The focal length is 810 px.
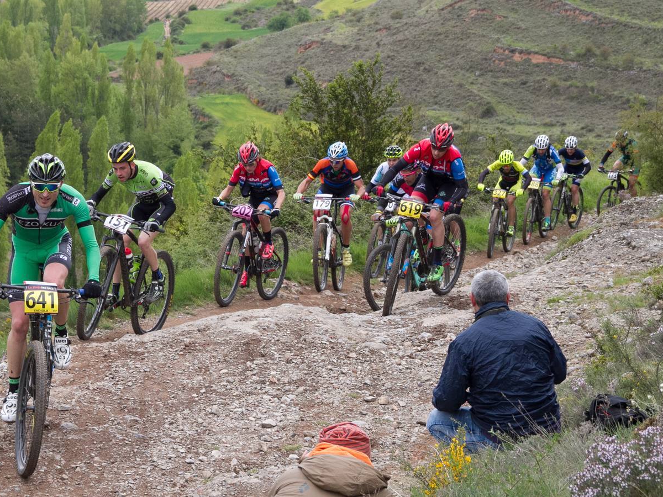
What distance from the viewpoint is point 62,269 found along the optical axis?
631 cm

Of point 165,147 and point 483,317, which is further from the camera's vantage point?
point 165,147

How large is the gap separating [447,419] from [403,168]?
19.1 ft

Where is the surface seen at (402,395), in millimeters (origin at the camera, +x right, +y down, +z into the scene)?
(667, 1380, 7619)

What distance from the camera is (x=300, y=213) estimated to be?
15.9 metres

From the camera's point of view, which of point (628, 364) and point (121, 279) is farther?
point (121, 279)

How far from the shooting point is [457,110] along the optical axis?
235 feet

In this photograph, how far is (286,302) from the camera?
37.0ft

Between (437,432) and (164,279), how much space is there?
16.3 ft

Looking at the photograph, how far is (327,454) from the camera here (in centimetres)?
432

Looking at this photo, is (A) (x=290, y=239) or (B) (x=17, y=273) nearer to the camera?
(B) (x=17, y=273)

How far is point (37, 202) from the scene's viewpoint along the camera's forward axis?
6.37 metres

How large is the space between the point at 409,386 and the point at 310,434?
1532 millimetres

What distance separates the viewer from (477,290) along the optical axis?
553 centimetres

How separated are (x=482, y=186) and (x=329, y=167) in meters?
4.07

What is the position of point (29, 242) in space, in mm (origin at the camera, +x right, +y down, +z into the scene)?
(-2485, -52, 6569)

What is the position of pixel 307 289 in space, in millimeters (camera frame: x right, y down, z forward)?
(-371, 633, 12416)

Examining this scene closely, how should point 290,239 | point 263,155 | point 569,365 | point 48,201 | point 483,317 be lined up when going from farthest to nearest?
1. point 263,155
2. point 290,239
3. point 569,365
4. point 48,201
5. point 483,317

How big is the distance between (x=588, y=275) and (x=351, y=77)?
34.9 feet

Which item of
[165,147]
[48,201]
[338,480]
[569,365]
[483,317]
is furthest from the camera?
[165,147]

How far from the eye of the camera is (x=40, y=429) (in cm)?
536

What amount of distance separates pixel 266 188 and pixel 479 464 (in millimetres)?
6743

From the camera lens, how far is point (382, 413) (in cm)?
718
